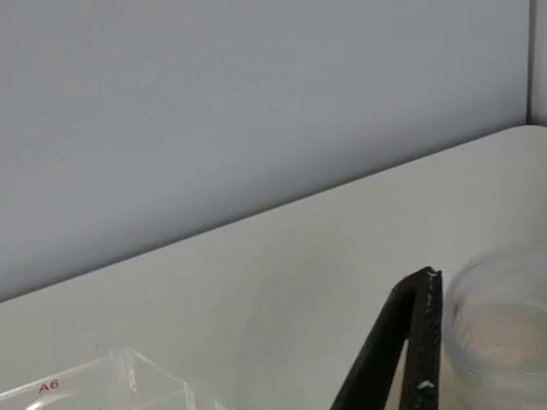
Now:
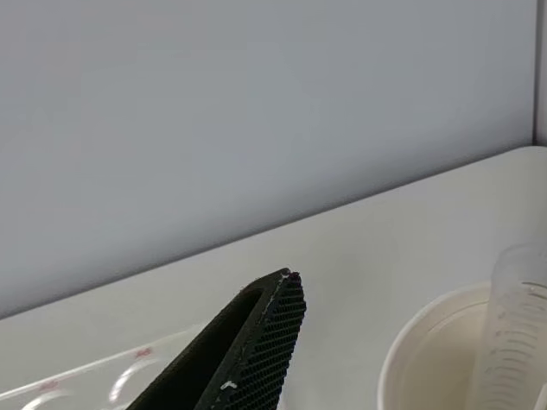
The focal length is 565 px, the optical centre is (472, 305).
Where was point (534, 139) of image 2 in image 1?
[529, 117]
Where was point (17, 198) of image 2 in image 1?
out of view
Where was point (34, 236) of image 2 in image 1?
out of view
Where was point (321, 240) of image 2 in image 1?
[287, 235]
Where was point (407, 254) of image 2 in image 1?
[384, 251]
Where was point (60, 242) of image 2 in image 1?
out of view
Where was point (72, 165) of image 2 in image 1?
out of view
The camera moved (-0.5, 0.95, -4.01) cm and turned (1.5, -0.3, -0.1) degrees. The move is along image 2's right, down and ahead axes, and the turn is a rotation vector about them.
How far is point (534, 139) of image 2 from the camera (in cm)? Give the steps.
Match in image 1: (529, 117)
Lens distortion: small
Corrected for the turn = (529, 117) rotated by (-1.5, 0.3, 0.1) degrees = (532, 133)
Parallax in y = 133 - 139 = -6 px, too small to triangulate
Depth by eye ≈ 36.8 cm
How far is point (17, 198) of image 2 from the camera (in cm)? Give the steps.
Match in image 1: out of view, so can't triangulate
Depth by eye ≈ 26.7 cm
